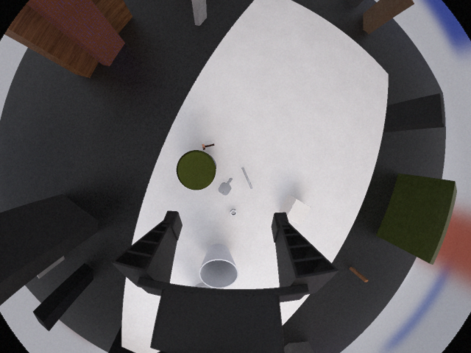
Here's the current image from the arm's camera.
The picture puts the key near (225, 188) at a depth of sixteen inches.
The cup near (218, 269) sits sixteen inches from the camera.
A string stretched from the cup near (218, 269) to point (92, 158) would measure fifty-six inches.
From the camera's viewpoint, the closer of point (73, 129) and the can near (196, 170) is the can near (196, 170).
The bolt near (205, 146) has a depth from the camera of sixteen inches.
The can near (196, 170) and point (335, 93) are nineteen inches apart.
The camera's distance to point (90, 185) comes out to forty-four inches.
